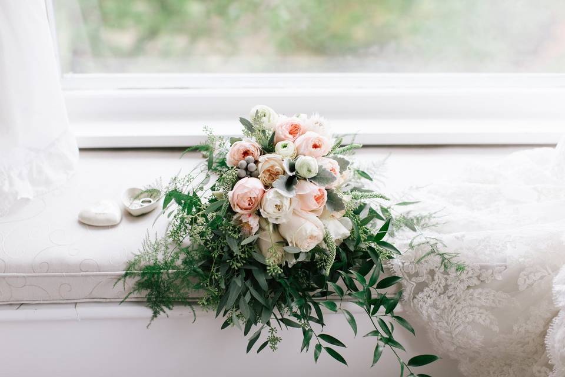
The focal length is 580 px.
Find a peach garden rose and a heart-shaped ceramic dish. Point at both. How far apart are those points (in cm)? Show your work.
Peach garden rose: pixel (312, 145), depth ~ 87.9 cm
Heart-shaped ceramic dish: pixel (139, 201), depth ~ 106.6 cm
Gap in the image plane ~ 31.8 cm
Depth gap = 106.6 - 87.9 = 18.7 cm
Straight-line distance = sqrt(gap in the image plane**2 + depth gap**2) = sqrt(31.8**2 + 18.7**2) = 36.9 cm
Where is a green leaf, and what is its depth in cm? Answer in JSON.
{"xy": [422, 360], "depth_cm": 91.6}
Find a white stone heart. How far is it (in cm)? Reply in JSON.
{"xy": [100, 214], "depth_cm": 101.5}
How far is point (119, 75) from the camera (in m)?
1.328
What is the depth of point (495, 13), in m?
1.346
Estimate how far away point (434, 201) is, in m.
1.071
